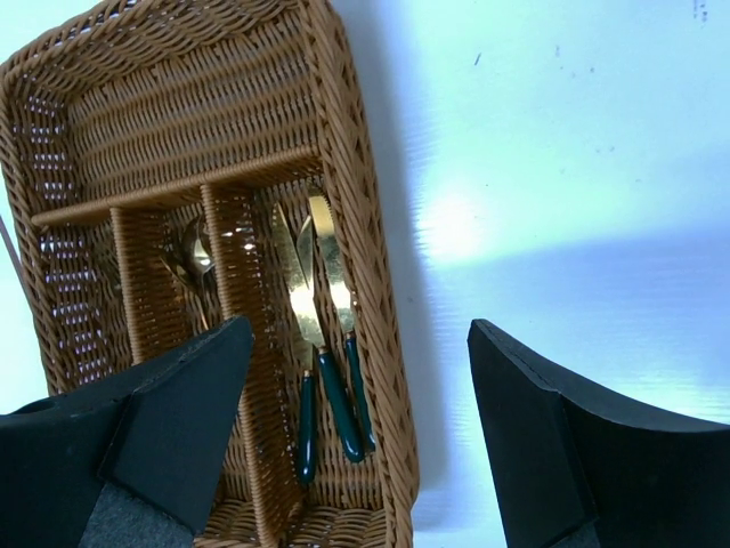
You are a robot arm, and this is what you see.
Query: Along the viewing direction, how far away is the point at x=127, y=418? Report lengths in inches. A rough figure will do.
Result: 3in
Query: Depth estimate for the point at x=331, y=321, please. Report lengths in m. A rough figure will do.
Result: 0.33m
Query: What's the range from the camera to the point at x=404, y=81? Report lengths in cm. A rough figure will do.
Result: 29cm
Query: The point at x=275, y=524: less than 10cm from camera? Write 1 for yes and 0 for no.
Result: 0
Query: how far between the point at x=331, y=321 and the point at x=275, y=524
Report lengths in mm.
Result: 144mm
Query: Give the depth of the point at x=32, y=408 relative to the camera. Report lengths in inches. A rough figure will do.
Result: 3in
